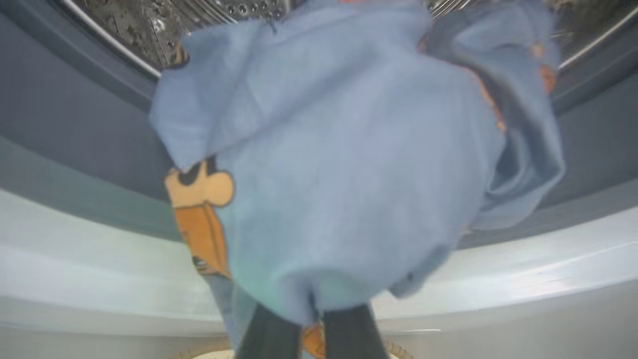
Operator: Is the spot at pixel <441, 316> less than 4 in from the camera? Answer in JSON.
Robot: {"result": false}
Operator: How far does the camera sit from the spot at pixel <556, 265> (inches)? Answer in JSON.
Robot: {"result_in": 6.1}
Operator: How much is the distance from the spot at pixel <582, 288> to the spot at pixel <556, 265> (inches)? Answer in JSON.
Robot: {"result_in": 1.0}
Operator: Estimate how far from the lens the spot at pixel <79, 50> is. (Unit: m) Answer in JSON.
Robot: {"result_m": 0.115}
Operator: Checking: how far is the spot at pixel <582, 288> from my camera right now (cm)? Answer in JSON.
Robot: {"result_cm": 15.3}
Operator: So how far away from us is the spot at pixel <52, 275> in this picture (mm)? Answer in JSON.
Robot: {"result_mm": 122}
